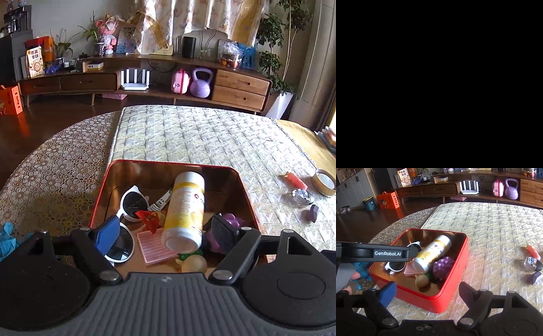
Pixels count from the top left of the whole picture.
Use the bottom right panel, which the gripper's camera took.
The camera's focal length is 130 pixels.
Input: i need the depth for the surface at 421,303
Give it in cm.
Output: ~22.6 cm
Input: What distance separates the purple block at 534,277 from the camera (cm)?
Output: ~22.8 cm
Input: Can you tell me whether the red tin box at 448,288 or the white-and-yellow bottle at 431,254 is closer to the camera?
Output: the red tin box
Input: Where along the depth axis is the red marker at 533,252, counting from the camera (cm)?
Output: ~28.3 cm
